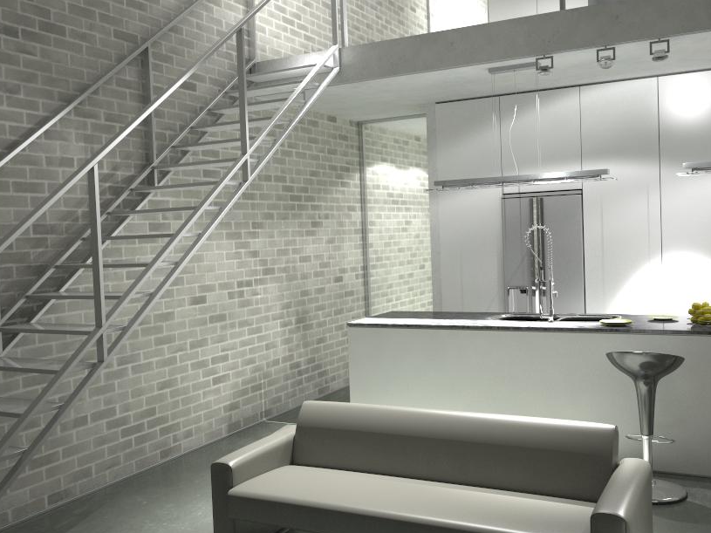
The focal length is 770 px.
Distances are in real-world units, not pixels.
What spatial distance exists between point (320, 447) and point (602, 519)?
69.4 inches

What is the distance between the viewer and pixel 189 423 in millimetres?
6217

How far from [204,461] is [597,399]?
9.66 ft

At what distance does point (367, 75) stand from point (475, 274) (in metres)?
2.36

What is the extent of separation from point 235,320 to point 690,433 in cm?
370

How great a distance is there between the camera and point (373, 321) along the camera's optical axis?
20.7 ft

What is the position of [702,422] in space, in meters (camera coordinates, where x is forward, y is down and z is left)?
(5.14, 1.03, -2.28)

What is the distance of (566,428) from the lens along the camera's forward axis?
12.8ft

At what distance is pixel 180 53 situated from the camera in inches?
243

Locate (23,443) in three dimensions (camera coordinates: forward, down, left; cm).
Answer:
(479, 111, 207)

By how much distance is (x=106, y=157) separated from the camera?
545cm

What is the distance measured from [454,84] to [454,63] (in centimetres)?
76

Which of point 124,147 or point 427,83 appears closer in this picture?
point 124,147

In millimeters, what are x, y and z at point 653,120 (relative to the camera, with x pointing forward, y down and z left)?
(6941, -1296, -2652)

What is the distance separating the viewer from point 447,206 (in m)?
7.86

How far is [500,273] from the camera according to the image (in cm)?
765

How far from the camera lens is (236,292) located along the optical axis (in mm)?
6814

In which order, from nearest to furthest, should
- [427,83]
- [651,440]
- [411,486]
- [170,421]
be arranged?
[411,486] → [651,440] → [170,421] → [427,83]

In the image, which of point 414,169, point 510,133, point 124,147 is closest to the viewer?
point 124,147

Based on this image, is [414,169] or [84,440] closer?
[84,440]

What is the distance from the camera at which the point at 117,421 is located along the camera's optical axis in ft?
18.1

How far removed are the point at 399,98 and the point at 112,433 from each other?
13.5ft

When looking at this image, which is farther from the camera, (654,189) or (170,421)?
(654,189)
